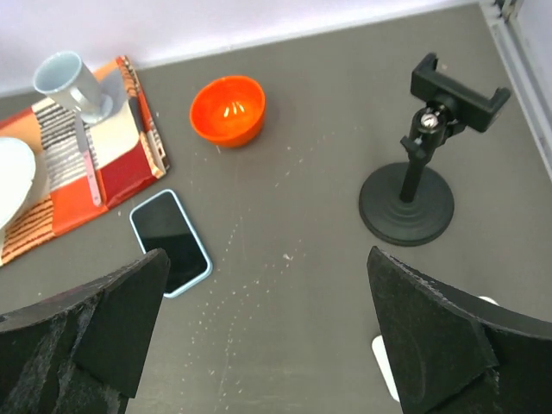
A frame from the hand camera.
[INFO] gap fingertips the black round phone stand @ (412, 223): 12 inches
